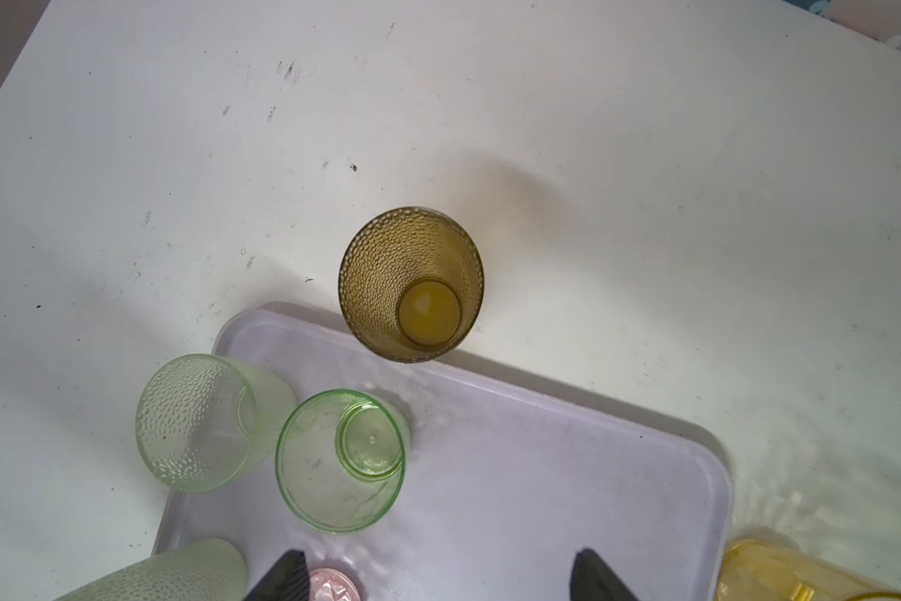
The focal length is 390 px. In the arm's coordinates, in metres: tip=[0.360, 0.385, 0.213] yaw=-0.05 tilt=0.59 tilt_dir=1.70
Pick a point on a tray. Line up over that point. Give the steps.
Tray: pixel (533, 480)
Going straight down, the gripper lands at: (469, 449)
Error right in the image ≈ 0.046 m
Error up in the image ≈ -0.020 m
Image right, in the arm's axes = (cos(yaw), sin(yaw)) = (cos(-0.05), sin(-0.05)) = (0.999, -0.050)
Image up, in the arm's axes = (-sin(yaw), cos(yaw)) = (0.050, 0.999)
Move = error right × image right + error up × image up = 0.046 × (0.999, -0.050) + (-0.020) × (0.050, 0.999) = (0.045, -0.022) m
Target = tip + move = (0.360, 0.385) + (0.045, -0.022) = (0.405, 0.363) m
Length of the move = √(0.045² + (-0.022)²) = 0.050 m
Lined up already (within 0.02 m)? 0.050 ≥ 0.02, so no
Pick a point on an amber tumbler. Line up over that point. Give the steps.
Amber tumbler: pixel (413, 278)
Going straight down, the gripper lands at: (469, 449)
Error right in the image ≈ -0.039 m
Error up in the image ≈ 0.117 m
Image right, in the arm's axes = (cos(yaw), sin(yaw)) = (cos(-0.05), sin(-0.05)) = (0.999, -0.050)
Image up, in the arm's axes = (-sin(yaw), cos(yaw)) = (0.050, 0.999)
Move = error right × image right + error up × image up = -0.039 × (0.999, -0.050) + 0.117 × (0.050, 0.999) = (-0.033, 0.119) m
Target = tip + move = (0.360, 0.385) + (-0.033, 0.119) = (0.327, 0.504) m
Length of the move = √((-0.033)² + 0.119²) = 0.123 m
Lined up already (within 0.02 m)? 0.123 ≥ 0.02, so no
